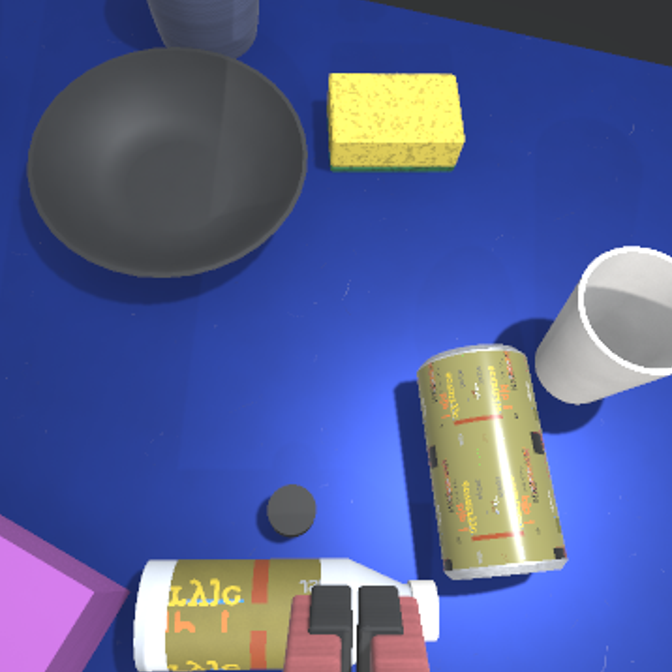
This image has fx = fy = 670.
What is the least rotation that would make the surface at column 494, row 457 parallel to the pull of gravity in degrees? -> 81
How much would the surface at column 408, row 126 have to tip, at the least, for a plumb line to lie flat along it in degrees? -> 90
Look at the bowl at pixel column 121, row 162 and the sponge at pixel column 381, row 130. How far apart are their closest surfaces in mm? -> 20
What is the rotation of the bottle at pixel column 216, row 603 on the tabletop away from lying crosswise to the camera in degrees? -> 0
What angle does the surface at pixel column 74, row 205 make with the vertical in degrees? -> 48
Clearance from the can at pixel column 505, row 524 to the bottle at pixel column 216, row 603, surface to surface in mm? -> 8
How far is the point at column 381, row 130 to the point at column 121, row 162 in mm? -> 186
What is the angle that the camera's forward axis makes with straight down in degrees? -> 21
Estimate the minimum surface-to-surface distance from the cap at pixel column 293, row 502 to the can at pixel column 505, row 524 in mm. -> 67
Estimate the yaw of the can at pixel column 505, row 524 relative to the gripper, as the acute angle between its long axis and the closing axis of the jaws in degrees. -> 84
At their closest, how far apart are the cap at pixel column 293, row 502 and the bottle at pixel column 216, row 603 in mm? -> 13
